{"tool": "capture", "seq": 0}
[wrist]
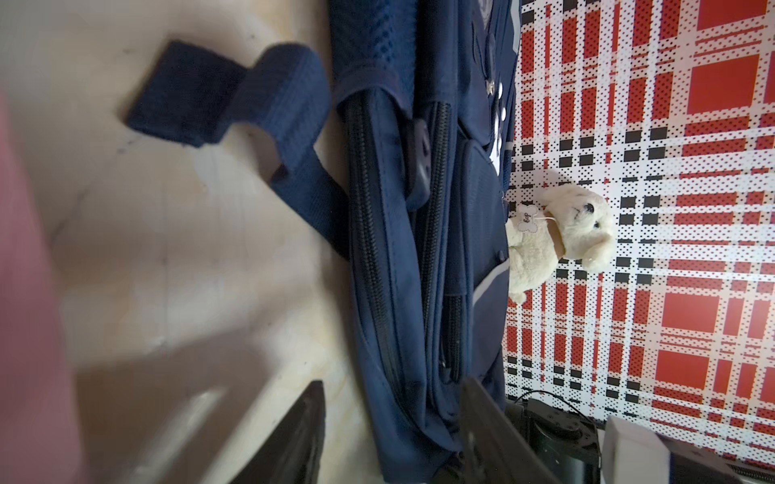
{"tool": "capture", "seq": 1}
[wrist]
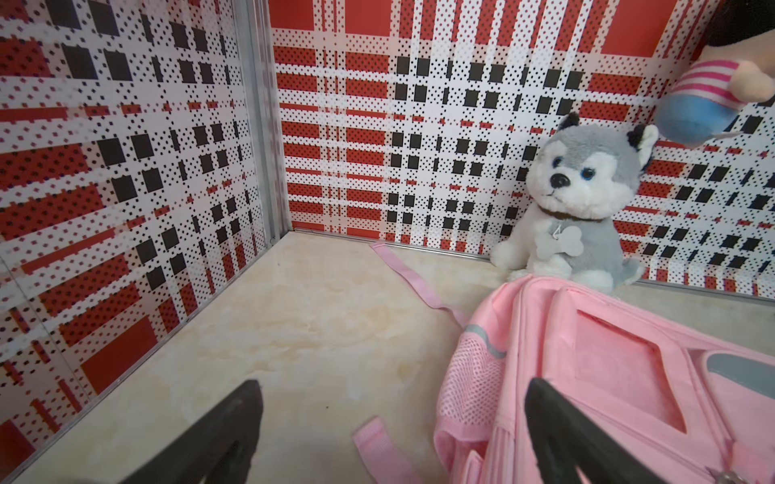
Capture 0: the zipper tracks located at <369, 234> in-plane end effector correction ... 1 centimeter left; 4 centimeters up
